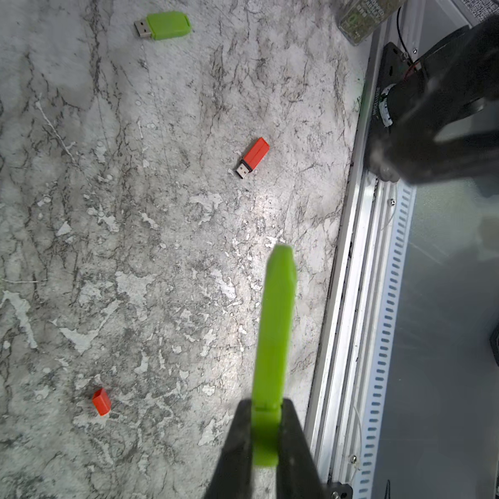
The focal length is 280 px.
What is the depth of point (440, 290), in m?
0.48
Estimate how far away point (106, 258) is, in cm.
25.2
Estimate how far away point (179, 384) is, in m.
0.28
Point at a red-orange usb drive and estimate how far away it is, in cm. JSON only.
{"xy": [260, 148], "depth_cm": 32.1}
